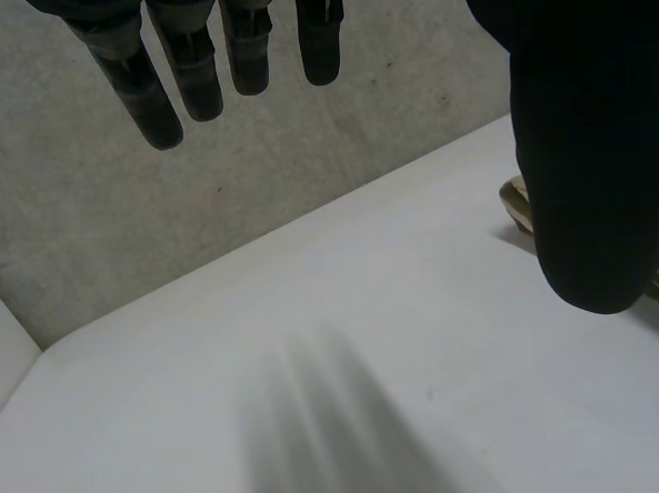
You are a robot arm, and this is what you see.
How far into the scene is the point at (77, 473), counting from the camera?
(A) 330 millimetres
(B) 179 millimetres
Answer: A
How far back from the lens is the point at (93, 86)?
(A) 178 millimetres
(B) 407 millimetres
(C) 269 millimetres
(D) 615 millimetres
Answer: D
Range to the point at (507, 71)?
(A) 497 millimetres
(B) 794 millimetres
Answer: B
